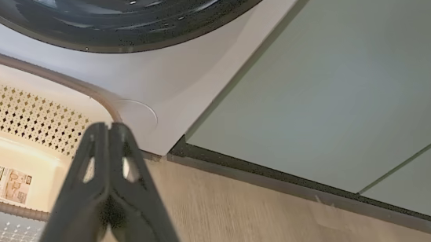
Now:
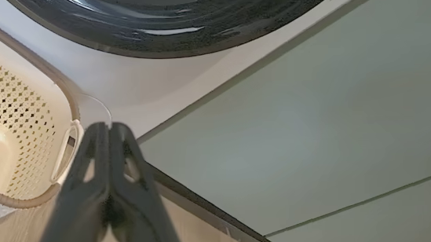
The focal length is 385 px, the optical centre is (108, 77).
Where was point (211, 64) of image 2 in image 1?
[241, 29]
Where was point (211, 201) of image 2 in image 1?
[287, 172]
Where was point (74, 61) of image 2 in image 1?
[103, 71]
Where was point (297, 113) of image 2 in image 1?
[344, 56]
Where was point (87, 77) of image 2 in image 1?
[120, 82]
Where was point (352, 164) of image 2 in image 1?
[426, 92]
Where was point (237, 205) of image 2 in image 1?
[316, 169]
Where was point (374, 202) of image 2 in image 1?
out of view
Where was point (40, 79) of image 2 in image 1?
[76, 98]
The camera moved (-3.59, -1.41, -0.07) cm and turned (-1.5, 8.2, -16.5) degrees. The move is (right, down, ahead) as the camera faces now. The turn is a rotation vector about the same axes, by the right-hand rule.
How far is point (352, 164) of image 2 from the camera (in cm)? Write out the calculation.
In image 1: (426, 92)
Lens distortion: too large to triangulate
Estimated depth ≈ 65.9 cm
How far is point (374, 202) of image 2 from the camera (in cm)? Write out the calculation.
In image 1: out of view, so can't triangulate
Estimated depth ≈ 72.3 cm
